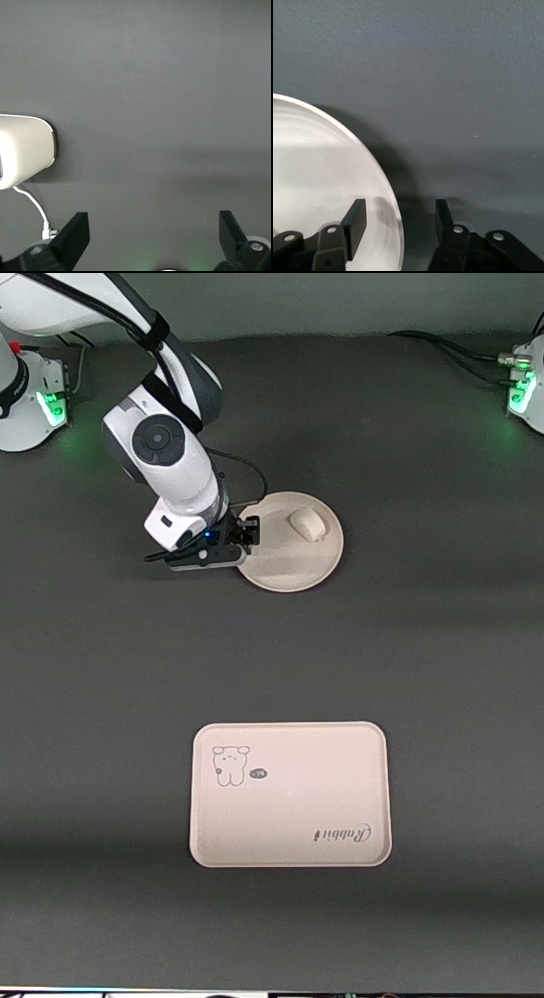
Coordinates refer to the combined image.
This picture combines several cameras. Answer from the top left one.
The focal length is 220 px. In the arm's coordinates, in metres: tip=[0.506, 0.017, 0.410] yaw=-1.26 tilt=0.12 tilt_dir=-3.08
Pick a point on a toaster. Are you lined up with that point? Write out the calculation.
Toaster: pixel (11, 150)
Where the gripper would land: (169, 132)
Gap right in the picture ≈ -0.302 m
Gap up in the picture ≈ -0.004 m
Picture right, in the arm's axes = (cos(yaw), sin(yaw)) = (cos(-1.26), sin(-1.26)) = (0.306, -0.952)
Picture up, in the arm's axes = (-sin(yaw), cos(yaw)) = (0.952, 0.306)
Move = gap right · picture right + gap up · picture up = -0.302 · (0.306, -0.952) + (-0.004) · (0.952, 0.306) = (-0.096, 0.286) m
Target = tip + move = (0.506, 0.017) + (-0.096, 0.286) = (0.410, 0.303) m
Length of the move = √((-0.096)² + 0.286²) = 0.302 m
Lined up (within 0.02 m)? 0.302 ≥ 0.02, so no
